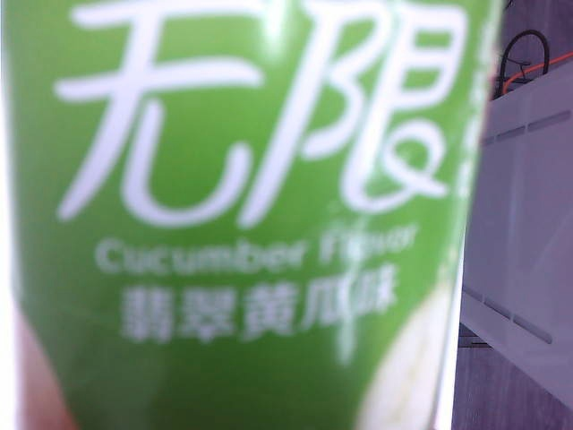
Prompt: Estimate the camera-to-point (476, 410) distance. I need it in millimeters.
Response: 999 millimetres

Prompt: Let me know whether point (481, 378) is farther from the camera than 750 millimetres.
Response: yes

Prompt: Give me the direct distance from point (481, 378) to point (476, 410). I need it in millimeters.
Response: 81 millimetres

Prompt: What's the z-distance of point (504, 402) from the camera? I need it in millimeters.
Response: 1009 millimetres

